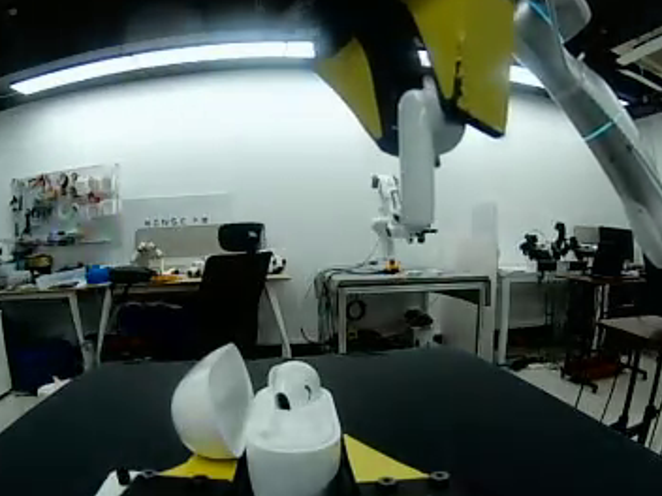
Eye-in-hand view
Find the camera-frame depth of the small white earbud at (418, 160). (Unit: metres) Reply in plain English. The camera is separated from the small white earbud at (418, 160) by 0.08m.
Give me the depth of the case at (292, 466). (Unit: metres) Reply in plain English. Looking through the camera, the case at (292, 466) is about 0.08m away.
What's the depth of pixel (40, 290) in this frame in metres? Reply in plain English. Pixel (40, 290) sits 2.22m from the camera.
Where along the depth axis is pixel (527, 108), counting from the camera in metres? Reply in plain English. The estimated depth of pixel (527, 108) from the camera is 3.44m.
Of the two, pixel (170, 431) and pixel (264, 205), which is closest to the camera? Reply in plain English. Pixel (170, 431) and pixel (264, 205) differ in depth, and the closer of them is pixel (170, 431).
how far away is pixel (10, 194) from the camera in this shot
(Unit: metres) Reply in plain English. The distance between the lens and pixel (10, 194) is 2.76m.
